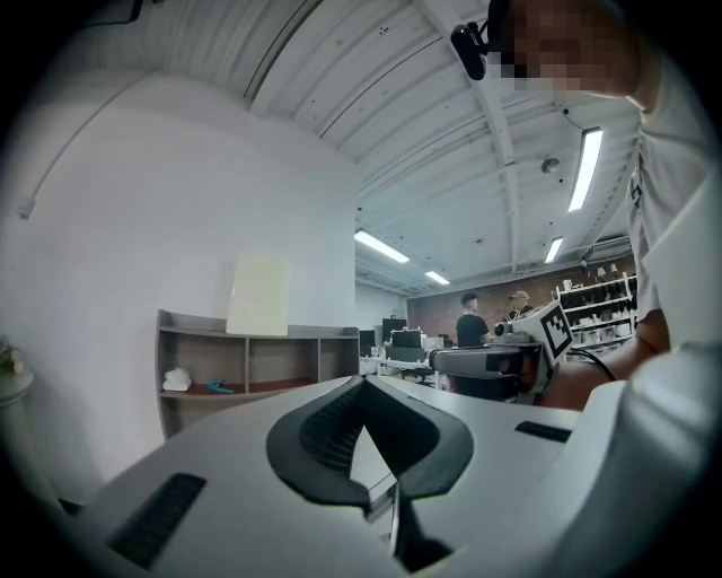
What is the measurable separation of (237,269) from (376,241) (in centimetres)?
185.6

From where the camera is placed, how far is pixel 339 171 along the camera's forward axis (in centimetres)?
132.5

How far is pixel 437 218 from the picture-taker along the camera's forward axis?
2.456 metres

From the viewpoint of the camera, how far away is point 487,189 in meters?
1.743

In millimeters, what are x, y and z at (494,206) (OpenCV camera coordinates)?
(1997, -1238, 2018)

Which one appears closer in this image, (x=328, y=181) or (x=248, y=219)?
(x=248, y=219)

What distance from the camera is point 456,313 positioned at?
16.551ft

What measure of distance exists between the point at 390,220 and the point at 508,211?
6.386 ft

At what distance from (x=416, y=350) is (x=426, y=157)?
2.802 metres

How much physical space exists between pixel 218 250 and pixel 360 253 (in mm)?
2950

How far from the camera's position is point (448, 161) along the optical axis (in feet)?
4.826

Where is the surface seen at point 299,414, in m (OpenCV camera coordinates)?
(-0.027, 0.055, 0.062)

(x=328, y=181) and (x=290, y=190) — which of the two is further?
(x=328, y=181)

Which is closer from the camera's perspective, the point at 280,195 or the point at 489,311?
the point at 280,195

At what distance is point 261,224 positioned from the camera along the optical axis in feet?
2.563

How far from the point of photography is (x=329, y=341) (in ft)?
3.134

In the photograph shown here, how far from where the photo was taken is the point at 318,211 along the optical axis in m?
1.077

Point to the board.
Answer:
[256, 296]
